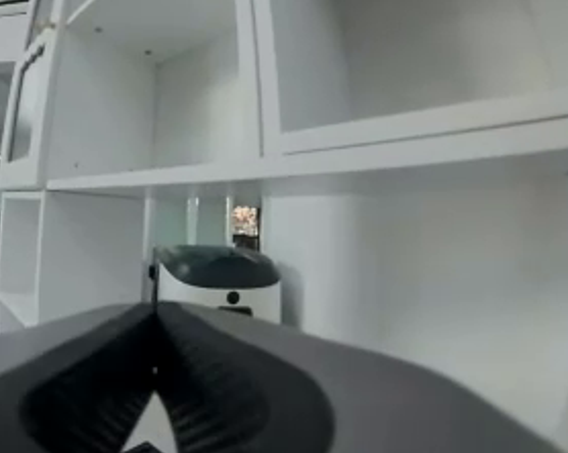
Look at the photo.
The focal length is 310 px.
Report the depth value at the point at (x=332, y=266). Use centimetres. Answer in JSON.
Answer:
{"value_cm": 116.6}
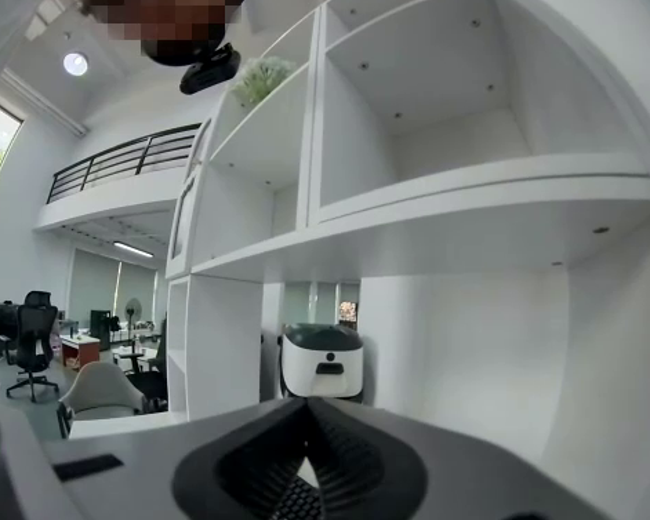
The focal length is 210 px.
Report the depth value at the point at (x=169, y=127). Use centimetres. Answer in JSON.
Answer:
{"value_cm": 248.8}
